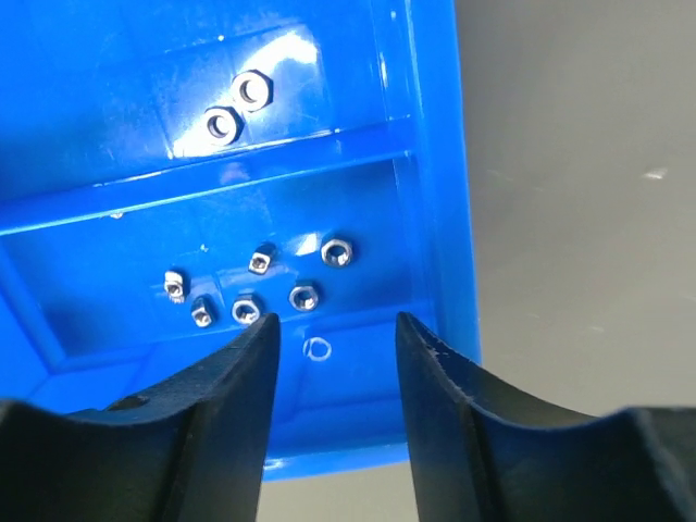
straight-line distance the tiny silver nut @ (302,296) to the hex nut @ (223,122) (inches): 3.2
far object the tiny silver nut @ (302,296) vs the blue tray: tiny silver nut
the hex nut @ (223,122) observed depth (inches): 6.4
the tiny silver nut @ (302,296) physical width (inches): 0.5
